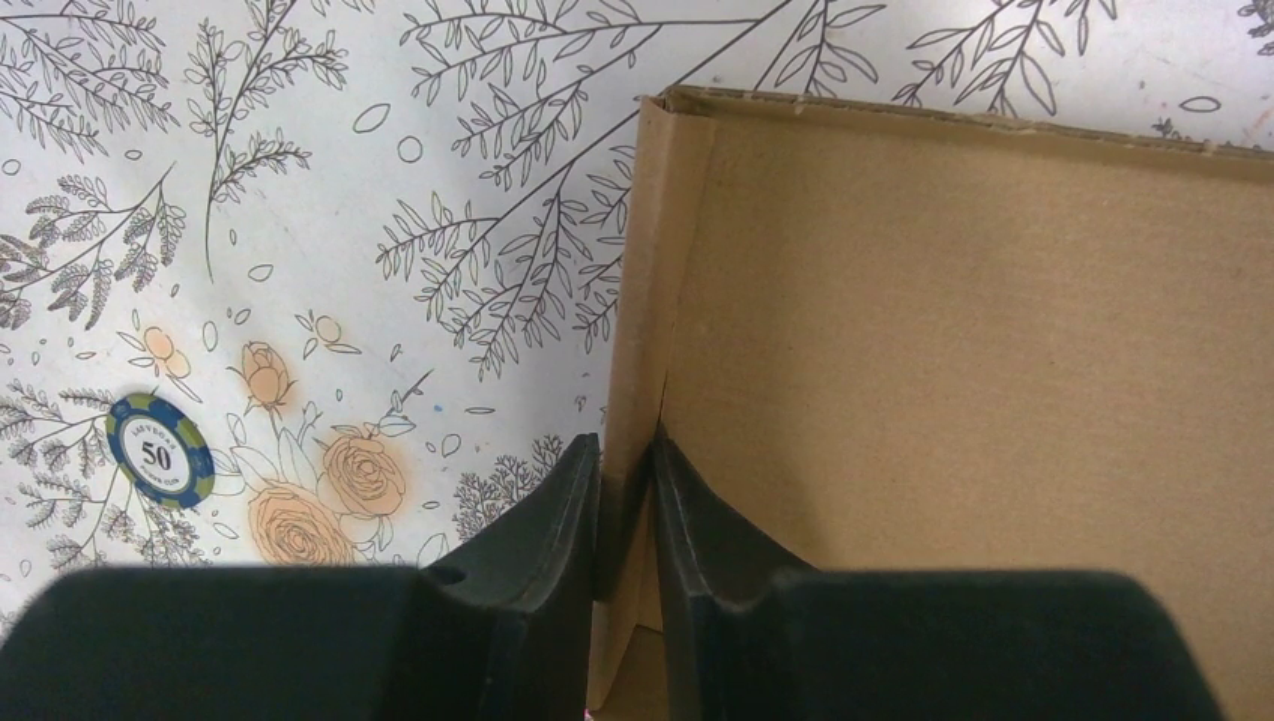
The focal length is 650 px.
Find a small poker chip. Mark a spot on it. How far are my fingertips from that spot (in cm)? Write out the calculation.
Where the fingertips would meet: at (630, 449), depth ≈ 14.9 cm
Small poker chip: at (161, 451), depth ≈ 20.2 cm
Ahead = object depth - fingertip depth = 20.2 - 14.9 = 5.3 cm
Right of the fingertips ≈ -14.9 cm
Down from the fingertips ≈ 0.8 cm
Total distance = √(ahead² + right² + down²) = √(5.3² + (-14.9)² + 0.8²) = 15.8 cm
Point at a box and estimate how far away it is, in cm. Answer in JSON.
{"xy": [944, 337], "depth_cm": 12.4}
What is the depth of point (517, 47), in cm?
13.0
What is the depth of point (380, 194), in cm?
15.1
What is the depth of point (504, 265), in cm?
14.8
